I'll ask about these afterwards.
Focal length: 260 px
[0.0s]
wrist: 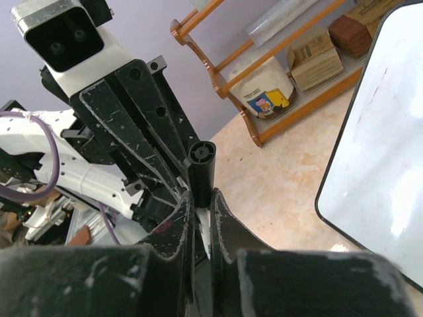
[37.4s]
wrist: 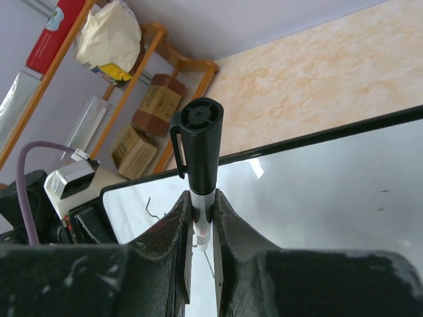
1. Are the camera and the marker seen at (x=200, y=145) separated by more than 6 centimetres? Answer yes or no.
yes
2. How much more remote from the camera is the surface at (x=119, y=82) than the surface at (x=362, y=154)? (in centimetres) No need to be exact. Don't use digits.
forty-four centimetres
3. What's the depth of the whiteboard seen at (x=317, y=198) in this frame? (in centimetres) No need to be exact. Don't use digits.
sixteen centimetres
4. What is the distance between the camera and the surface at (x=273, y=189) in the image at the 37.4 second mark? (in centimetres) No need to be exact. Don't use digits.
seventeen centimetres
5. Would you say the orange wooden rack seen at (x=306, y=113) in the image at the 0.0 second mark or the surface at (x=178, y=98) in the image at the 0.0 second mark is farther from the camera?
the surface at (x=178, y=98) in the image at the 0.0 second mark
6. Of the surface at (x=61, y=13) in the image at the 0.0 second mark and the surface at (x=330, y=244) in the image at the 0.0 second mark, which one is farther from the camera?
the surface at (x=330, y=244) in the image at the 0.0 second mark
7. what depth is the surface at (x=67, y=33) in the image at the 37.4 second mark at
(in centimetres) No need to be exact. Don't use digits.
fifty-three centimetres
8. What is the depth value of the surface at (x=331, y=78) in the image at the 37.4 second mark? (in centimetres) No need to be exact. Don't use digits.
forty-one centimetres
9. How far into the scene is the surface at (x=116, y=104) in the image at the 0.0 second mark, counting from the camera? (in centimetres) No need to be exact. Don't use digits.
eighteen centimetres
